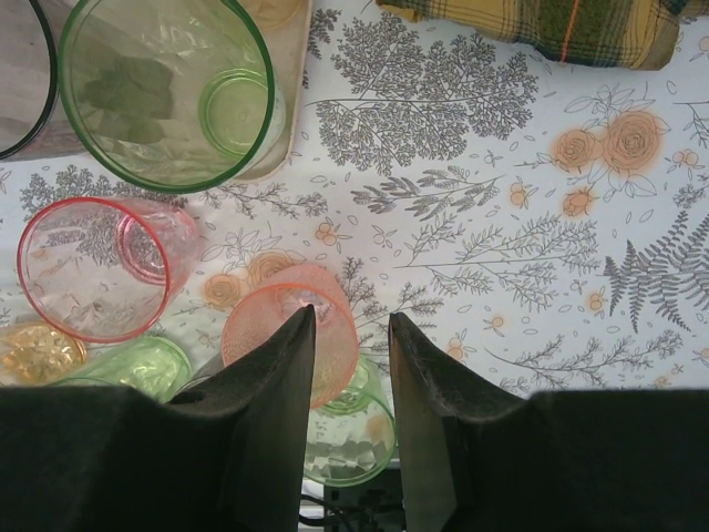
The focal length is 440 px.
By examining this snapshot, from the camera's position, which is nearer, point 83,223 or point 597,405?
point 597,405

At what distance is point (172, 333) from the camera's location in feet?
1.13

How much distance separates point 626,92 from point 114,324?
38.0 cm

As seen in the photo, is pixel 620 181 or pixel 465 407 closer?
pixel 465 407

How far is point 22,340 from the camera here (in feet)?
1.09

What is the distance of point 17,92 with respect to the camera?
24.2cm

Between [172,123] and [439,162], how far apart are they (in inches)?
7.05

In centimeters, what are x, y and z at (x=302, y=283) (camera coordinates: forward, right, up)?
(23.8, -2.9, -1.0)

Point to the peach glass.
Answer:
(252, 325)

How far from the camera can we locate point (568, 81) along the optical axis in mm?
304

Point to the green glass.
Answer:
(167, 93)

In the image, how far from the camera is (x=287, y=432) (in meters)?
0.09

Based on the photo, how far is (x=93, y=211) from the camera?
1.015 feet

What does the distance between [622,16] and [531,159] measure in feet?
0.33

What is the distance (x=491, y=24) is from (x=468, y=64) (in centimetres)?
3.8

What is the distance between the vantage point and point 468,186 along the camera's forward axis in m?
0.32

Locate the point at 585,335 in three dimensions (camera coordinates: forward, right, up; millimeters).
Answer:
(349, 184, -57)

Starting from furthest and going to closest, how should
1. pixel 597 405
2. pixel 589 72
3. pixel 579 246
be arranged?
pixel 579 246, pixel 589 72, pixel 597 405

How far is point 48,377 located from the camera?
341 millimetres
